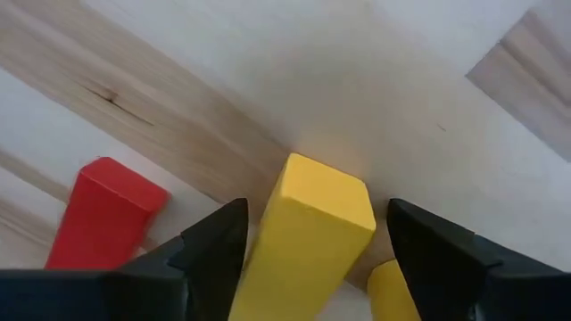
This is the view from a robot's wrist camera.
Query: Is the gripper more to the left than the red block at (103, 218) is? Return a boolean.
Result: false
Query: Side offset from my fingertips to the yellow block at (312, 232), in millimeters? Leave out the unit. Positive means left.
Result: +4
